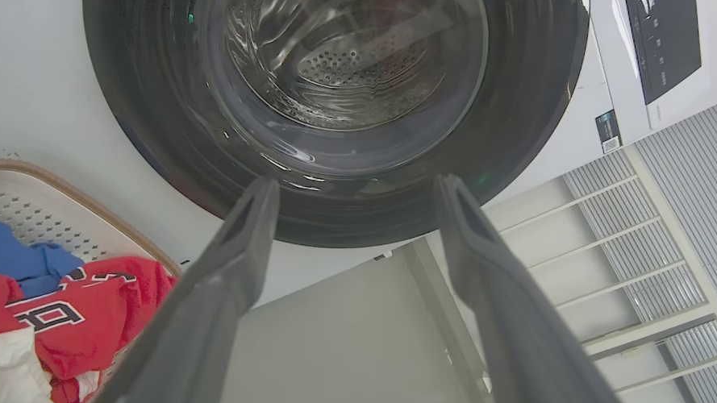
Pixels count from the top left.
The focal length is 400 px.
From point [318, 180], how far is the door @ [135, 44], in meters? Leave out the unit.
0.250
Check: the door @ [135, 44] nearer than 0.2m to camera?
no
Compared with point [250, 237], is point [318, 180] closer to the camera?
no
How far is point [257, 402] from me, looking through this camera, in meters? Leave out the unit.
0.777
